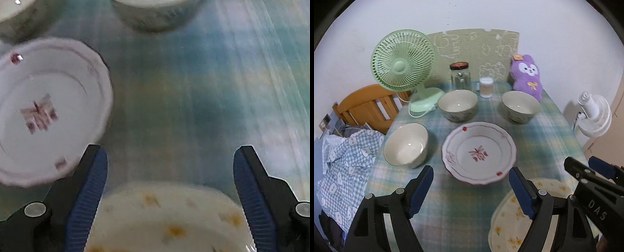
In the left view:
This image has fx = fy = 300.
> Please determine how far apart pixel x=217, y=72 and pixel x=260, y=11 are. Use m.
0.124 m
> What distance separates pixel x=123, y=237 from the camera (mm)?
212 mm
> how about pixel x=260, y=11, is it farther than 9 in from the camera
yes
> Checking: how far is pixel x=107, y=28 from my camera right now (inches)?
14.3 in
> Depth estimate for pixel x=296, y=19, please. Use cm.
34.3 cm
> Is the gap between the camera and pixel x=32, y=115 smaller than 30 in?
yes
